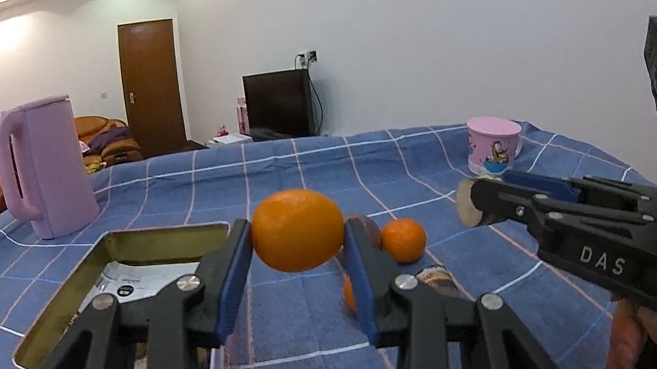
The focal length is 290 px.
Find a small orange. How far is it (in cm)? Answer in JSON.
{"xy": [299, 224], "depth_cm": 10.7}
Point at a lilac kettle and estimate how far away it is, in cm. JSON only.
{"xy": [59, 202], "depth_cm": 33.7}
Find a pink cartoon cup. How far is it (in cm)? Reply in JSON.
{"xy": [493, 137], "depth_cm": 38.5}
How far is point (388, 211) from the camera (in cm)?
35.6
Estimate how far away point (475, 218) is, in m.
0.147
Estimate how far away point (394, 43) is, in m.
1.289
